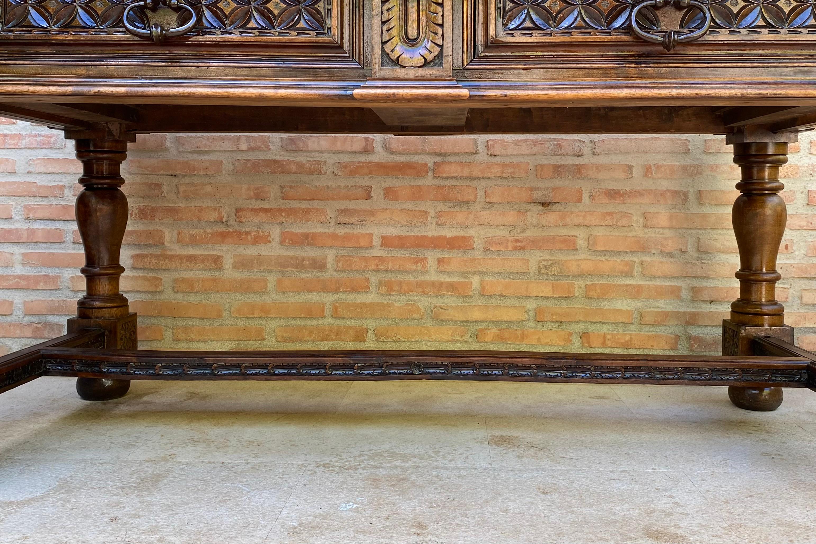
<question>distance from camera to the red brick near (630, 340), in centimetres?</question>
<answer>179.7 cm</answer>
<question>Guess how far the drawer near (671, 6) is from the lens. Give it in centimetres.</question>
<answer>105.8 cm</answer>
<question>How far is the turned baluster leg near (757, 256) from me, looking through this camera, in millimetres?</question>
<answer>1527 mm</answer>
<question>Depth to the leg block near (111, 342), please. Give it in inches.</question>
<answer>61.3 in</answer>
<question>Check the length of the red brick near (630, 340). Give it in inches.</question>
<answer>8.8 in</answer>
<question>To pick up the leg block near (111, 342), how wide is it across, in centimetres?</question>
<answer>14.0 cm</answer>
